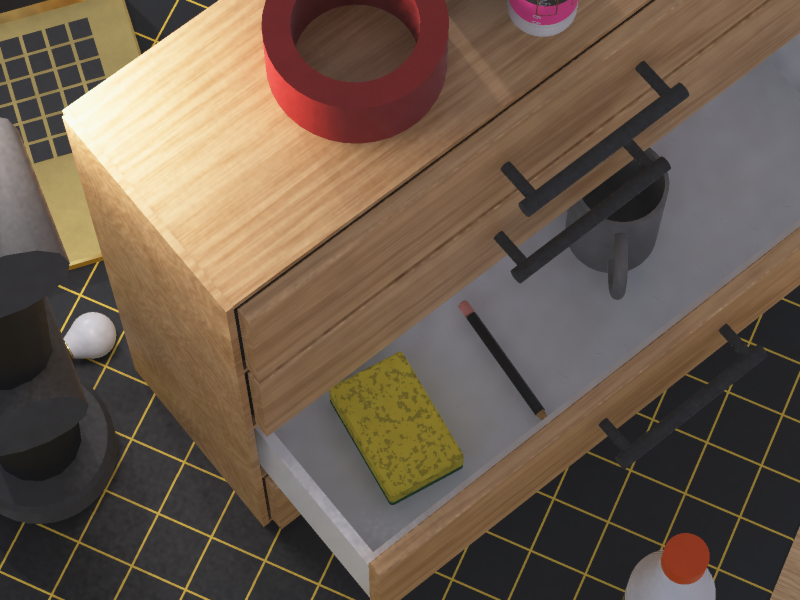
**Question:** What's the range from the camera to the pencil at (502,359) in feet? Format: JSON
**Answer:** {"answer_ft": 5.8}

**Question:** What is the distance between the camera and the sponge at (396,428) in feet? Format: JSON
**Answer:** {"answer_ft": 5.7}

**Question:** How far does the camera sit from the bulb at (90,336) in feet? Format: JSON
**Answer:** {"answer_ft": 6.2}

